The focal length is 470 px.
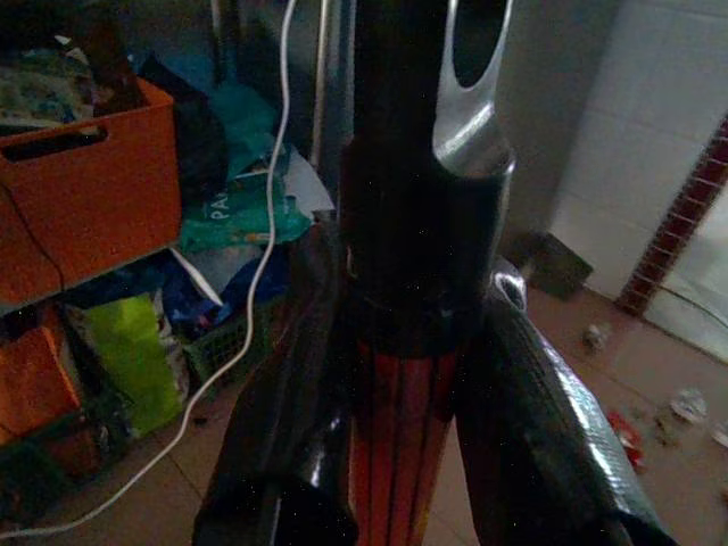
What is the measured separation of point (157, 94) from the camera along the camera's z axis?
62.4 centimetres

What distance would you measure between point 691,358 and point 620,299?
0.219 metres

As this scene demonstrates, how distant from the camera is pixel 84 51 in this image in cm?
65.9

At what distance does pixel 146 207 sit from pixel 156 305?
0.197 meters

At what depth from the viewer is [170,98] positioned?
0.614 meters

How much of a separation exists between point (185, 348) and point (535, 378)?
34.49 inches

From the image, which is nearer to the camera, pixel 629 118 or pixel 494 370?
pixel 494 370

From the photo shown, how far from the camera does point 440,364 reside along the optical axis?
0.243 feet

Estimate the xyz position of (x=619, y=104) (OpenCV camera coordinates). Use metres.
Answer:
(0.598, -0.392, 1.104)

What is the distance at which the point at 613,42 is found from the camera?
106.5 centimetres

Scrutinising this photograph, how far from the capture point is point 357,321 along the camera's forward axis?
0.075m

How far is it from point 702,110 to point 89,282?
4.054ft

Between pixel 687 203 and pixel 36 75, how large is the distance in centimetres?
125.9

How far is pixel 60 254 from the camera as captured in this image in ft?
2.031

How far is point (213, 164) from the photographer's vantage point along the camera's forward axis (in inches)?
29.89

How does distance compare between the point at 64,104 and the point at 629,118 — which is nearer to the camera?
the point at 64,104

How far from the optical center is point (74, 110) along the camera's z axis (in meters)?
0.591

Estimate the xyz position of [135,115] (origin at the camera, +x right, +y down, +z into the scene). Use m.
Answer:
(-0.292, -0.194, 0.587)

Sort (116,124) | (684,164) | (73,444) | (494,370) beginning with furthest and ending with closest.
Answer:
(684,164) → (73,444) → (116,124) → (494,370)

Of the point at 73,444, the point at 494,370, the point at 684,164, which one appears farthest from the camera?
the point at 684,164

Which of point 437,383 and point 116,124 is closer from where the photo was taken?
point 437,383

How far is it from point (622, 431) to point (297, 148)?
89.5 cm

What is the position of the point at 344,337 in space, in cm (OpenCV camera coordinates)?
(-0.4, 1.1, 7.2)
